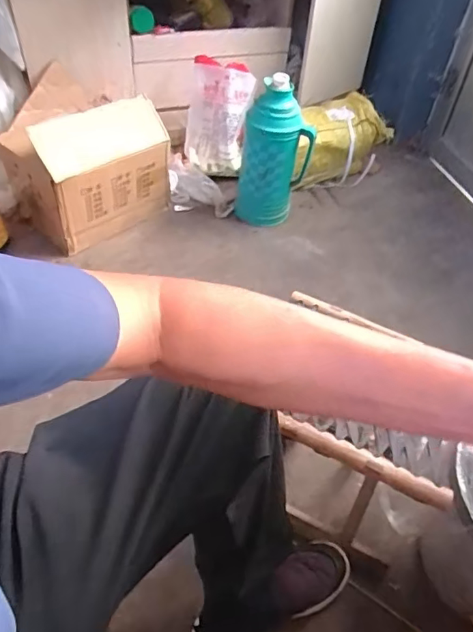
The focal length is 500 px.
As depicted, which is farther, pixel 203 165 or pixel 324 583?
pixel 203 165

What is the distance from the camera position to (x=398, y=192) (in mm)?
1541

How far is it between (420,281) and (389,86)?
2.309 ft

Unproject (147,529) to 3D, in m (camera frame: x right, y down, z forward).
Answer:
(-0.081, 0.193, 0.455)

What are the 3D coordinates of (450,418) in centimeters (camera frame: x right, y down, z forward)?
(12.7, 6.1, 30.0)

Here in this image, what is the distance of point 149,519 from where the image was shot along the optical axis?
1.497 ft

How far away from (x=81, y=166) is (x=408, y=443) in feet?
3.053

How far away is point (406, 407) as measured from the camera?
30.8 centimetres

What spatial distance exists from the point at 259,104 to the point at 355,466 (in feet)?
2.938

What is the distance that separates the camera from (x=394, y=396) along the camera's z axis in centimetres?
30.6

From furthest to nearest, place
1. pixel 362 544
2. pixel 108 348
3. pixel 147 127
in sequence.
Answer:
pixel 147 127
pixel 362 544
pixel 108 348

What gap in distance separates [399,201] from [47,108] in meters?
1.013

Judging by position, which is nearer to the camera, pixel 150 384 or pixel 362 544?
pixel 150 384

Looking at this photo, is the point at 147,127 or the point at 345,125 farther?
the point at 345,125

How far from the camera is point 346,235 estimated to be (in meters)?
1.363

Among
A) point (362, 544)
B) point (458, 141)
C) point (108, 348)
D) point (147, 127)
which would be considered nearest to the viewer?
point (108, 348)

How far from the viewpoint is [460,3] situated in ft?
4.631

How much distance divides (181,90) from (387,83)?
69.2cm

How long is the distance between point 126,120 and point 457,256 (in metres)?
0.925

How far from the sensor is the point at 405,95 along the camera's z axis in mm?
1613

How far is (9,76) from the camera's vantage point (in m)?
1.238

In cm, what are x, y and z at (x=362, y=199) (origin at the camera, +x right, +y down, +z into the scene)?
(37.9, -34.8, 150.4)

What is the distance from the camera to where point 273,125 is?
1181 mm
